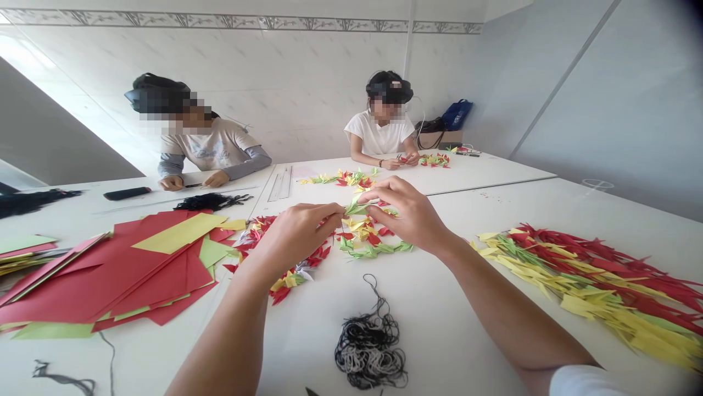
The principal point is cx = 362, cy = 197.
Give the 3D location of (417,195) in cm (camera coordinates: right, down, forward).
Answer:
(6.7, -0.4, 21.3)

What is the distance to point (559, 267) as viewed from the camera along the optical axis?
14.28 inches

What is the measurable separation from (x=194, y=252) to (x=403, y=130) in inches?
45.22

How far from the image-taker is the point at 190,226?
20.02 inches

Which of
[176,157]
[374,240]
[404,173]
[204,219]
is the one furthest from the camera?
[176,157]

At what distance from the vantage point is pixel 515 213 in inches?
22.35

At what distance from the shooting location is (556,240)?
1.416ft

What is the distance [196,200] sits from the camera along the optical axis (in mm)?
587

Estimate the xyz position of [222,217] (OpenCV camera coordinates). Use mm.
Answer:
(-451, 82, 558)

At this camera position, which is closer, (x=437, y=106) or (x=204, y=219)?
(x=204, y=219)

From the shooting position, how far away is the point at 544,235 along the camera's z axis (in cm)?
44.1

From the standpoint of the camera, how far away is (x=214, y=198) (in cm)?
63.7

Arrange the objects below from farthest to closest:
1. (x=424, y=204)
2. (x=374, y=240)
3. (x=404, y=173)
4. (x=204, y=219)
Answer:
(x=404, y=173) > (x=204, y=219) > (x=374, y=240) > (x=424, y=204)

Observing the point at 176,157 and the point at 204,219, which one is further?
the point at 176,157

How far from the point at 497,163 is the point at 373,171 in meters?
0.64

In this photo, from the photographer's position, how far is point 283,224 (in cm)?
20.1

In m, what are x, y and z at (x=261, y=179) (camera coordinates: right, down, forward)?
(-0.477, -0.115, 0.820)

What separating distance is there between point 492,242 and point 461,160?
2.306 ft

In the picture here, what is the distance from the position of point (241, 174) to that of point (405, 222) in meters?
0.92

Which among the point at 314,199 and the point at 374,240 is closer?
the point at 374,240

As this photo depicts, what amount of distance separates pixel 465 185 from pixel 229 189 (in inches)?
39.33

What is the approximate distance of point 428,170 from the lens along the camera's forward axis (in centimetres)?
86.0

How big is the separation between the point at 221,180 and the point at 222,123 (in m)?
0.41
